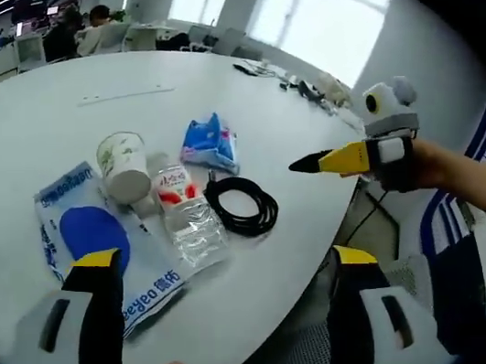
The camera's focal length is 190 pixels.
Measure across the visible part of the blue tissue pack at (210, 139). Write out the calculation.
Real size ≈ 10.3 cm
Edges: (185, 134), (234, 145)
Size in the image = √((234 - 185)² + (145 - 134)²) = 50 px
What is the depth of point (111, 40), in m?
1.446
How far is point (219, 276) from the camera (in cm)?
20.8
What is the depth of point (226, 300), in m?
0.187
